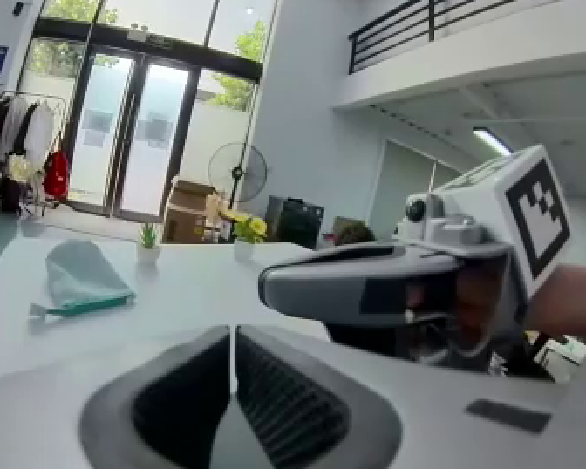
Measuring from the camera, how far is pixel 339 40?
3.519m

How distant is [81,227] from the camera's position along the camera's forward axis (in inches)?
94.56

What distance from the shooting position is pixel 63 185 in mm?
2387

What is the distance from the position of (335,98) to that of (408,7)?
163.8cm

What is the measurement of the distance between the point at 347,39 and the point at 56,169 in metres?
4.670

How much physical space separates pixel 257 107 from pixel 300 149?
0.874 meters

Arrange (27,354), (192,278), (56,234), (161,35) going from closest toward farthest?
1. (27,354)
2. (192,278)
3. (56,234)
4. (161,35)

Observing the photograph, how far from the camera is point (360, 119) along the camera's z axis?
4010mm

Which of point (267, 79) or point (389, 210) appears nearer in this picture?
point (267, 79)

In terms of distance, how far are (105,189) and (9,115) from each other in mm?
1591

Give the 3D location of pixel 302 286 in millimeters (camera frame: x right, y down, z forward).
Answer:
(6, 29, 145)

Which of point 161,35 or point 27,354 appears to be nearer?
point 27,354

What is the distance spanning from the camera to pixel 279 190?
12.267 ft

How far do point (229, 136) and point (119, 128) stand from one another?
1568 mm

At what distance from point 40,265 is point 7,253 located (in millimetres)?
98

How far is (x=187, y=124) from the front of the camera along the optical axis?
3.179 metres

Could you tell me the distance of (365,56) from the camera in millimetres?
3429

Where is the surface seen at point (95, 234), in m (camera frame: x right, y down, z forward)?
(-2.172, 0.060, 2.390)

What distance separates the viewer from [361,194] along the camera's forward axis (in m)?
4.389

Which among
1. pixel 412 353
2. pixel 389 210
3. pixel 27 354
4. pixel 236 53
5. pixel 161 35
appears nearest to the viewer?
pixel 412 353

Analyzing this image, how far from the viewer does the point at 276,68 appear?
3.269 m

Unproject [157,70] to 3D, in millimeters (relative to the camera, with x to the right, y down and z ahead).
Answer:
(-1766, -2238, 2804)
